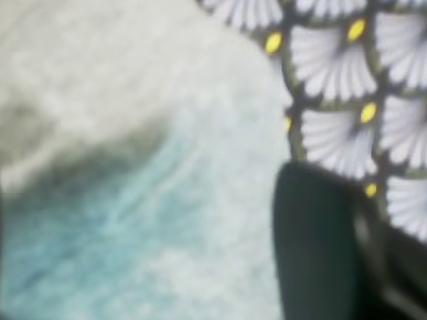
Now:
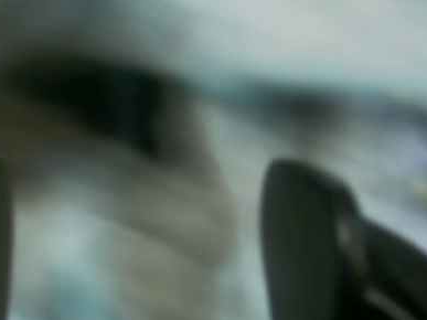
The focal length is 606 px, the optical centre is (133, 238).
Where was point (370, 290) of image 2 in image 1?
on the gripper
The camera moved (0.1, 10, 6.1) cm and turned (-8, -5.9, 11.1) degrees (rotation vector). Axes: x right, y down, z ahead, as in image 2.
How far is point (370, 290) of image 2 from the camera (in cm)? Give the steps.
In image 1: it moves with the camera, so can't triangulate
Depth ≈ 8.0 cm
